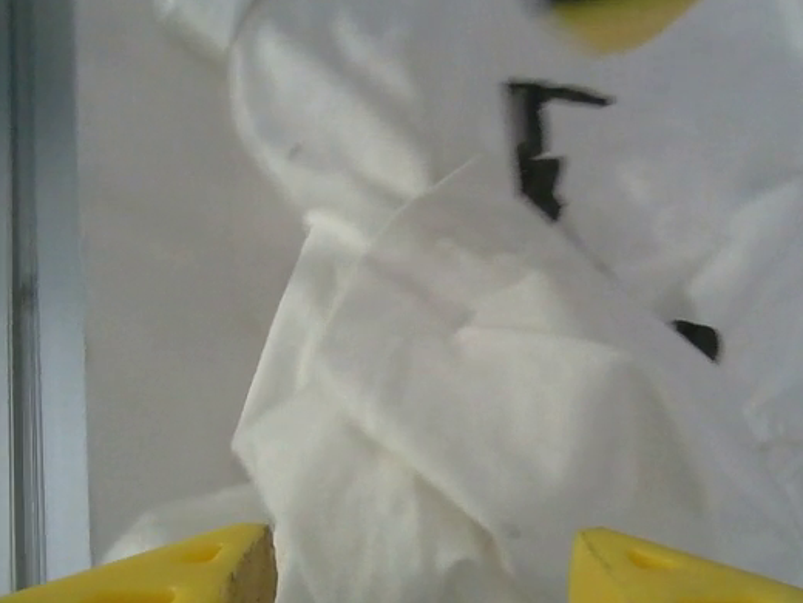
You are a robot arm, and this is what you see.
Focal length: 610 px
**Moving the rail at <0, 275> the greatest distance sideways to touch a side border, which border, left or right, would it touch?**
Right.

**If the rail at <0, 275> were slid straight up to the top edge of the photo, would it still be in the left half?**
Yes.

